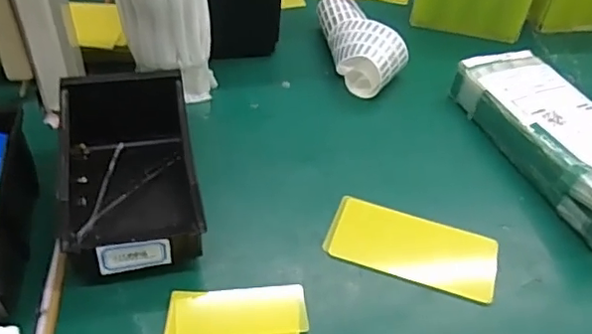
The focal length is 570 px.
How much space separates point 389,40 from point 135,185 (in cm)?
32.0

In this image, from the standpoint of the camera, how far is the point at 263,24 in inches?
26.07

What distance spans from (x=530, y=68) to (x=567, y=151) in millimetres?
136

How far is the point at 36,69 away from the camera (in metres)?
0.551

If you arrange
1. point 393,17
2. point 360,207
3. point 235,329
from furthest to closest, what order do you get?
point 393,17, point 360,207, point 235,329

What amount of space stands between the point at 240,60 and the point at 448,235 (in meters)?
0.330

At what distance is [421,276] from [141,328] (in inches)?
9.03

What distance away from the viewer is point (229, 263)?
1.582 feet

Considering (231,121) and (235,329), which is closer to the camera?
(235,329)

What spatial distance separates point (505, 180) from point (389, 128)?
0.129m

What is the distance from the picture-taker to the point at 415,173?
1.884 feet

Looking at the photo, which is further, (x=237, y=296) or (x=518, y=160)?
(x=518, y=160)

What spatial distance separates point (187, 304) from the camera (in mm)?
433

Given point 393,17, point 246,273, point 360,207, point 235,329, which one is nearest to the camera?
point 235,329

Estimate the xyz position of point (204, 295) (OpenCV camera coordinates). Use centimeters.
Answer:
(-7.1, 9.9, 44.0)

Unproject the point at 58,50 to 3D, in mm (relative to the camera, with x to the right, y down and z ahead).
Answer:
(-223, -109, 534)

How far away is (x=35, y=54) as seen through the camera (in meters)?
0.534

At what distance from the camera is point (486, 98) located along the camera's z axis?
598mm

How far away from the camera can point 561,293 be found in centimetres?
47.0

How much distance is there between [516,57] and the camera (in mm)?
650

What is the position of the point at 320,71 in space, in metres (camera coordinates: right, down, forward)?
(0.029, -0.113, 0.674)

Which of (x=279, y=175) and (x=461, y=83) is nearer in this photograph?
(x=279, y=175)

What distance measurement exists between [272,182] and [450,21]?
14.47 inches
